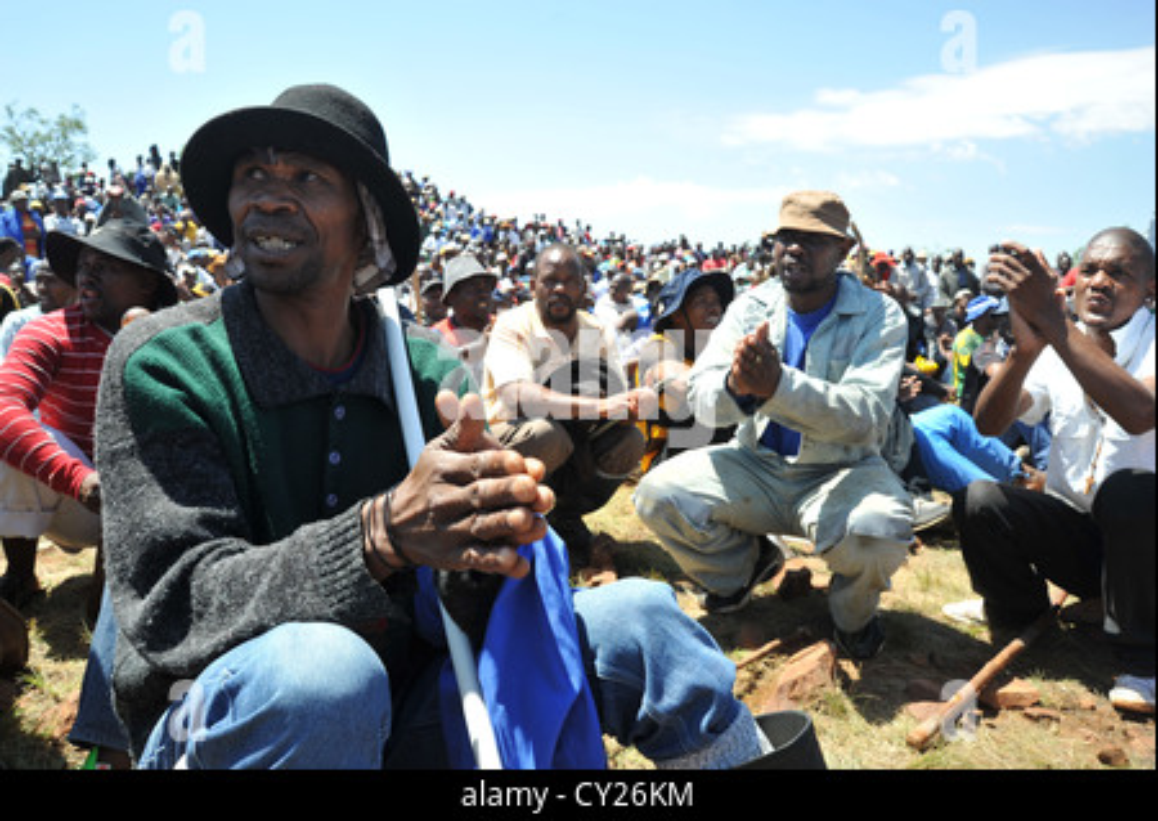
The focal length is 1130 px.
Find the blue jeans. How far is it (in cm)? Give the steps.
Position in the image: (361, 709)
Edge pixels: (160, 719), (732, 667)
Size in the image = sqrt((732 - 160)^2 + (719 - 667)^2) = 574 px
Actual size ≈ 62.8 cm
Distance = focal length * actual size / size in the image = 1130 * 62.8 / 574 = 123.6 cm
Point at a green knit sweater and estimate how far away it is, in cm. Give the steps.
Position in the image: (245, 490)
Edge pixels: (137, 747), (358, 304)
Size in the image = sqrt((358 - 137)^2 + (747 - 304)^2) = 495 px
Actual size ≈ 59.3 cm
Distance = focal length * actual size / size in the image = 1130 * 59.3 / 495 = 135.4 cm
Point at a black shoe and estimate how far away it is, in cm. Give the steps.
Position in the image: (757, 577)
Edge pixels: (708, 611), (778, 549)
Size in the image = sqrt((778 - 708)^2 + (611 - 549)^2) = 94 px
Actual size ≈ 24.5 cm
Distance = focal length * actual size / size in the image = 1130 * 24.5 / 94 = 294.5 cm
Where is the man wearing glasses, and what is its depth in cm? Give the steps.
Position in the image: (796, 433)
Edge pixels: (739, 608), (817, 191)
Size in the image = sqrt((817 - 739)^2 + (608 - 191)^2) = 424 px
Actual size ≈ 104.9 cm
Distance = focal length * actual size / size in the image = 1130 * 104.9 / 424 = 279.6 cm
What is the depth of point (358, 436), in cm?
153.9
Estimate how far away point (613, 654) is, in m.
1.432
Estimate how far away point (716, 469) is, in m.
2.851
